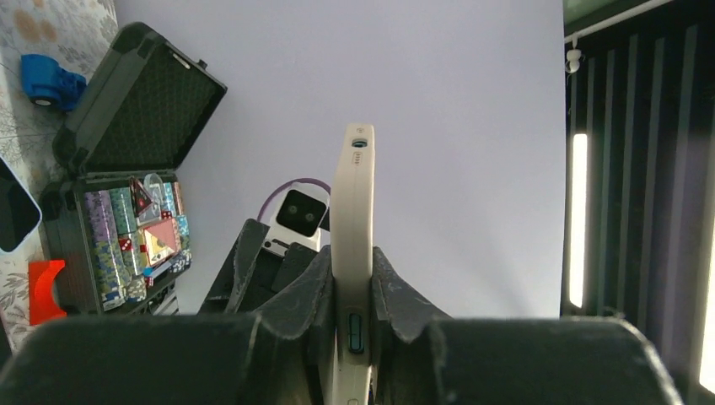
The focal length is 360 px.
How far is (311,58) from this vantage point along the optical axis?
780 millimetres

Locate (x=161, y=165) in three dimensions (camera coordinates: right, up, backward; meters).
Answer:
(-0.392, 0.080, -0.715)

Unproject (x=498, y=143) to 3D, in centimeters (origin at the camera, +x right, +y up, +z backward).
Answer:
(32.2, 14.4, -83.5)

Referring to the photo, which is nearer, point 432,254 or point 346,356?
point 346,356

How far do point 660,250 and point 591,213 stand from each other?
526mm

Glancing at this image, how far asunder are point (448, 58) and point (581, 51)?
2.10 metres

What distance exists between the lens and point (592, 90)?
91.11 inches

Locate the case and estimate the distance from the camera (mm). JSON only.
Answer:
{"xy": [147, 105], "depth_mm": 532}

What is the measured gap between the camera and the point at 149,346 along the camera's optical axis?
32mm

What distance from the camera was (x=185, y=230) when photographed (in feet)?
2.48

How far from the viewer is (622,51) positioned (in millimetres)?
2095

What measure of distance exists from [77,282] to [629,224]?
2.54 m

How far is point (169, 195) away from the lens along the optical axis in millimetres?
699

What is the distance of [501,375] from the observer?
31mm

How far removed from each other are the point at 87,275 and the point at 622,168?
2579 millimetres

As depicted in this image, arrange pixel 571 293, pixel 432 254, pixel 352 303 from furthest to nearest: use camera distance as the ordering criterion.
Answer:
pixel 571 293, pixel 432 254, pixel 352 303

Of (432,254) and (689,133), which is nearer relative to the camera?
(432,254)

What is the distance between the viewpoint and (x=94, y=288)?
47.3cm
